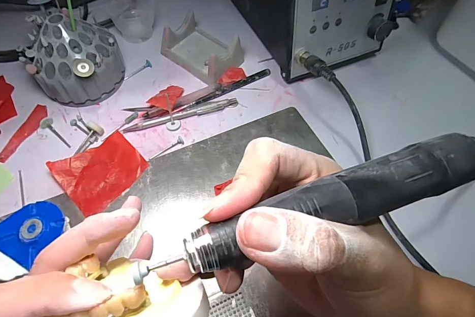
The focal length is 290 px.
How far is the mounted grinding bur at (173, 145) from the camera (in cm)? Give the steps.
Edge pixels: (149, 158), (184, 141)
True span parallel to the image plane: about 4.4 cm
Span in pixels = sqrt((184 - 149)^2 + (158 - 141)^2) = 39 px
Distance from the camera = focal length * true span / span in pixels = 290 * 4.4 / 39 = 32.7 cm
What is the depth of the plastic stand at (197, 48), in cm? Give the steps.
Edge pixels: (164, 26), (228, 68)
True span parallel to the image plane: about 10.2 cm
Span in pixels = sqrt((228 - 164)^2 + (68 - 26)^2) = 77 px
Distance from the camera = focal length * true span / span in pixels = 290 * 10.2 / 77 = 38.4 cm
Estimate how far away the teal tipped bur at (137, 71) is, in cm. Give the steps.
Edge pixels: (124, 77), (151, 64)
True span parallel to the image plane: about 4.1 cm
Span in pixels = sqrt((151 - 124)^2 + (77 - 64)^2) = 30 px
Distance from the camera = focal length * true span / span in pixels = 290 * 4.1 / 30 = 39.6 cm
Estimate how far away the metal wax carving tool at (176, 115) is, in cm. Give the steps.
Edge pixels: (122, 129), (237, 100)
True span parallel to the image plane: about 14.2 cm
Span in pixels = sqrt((237 - 122)^2 + (129 - 100)^2) = 119 px
Distance from the camera = focal length * true span / span in pixels = 290 * 14.2 / 119 = 34.6 cm
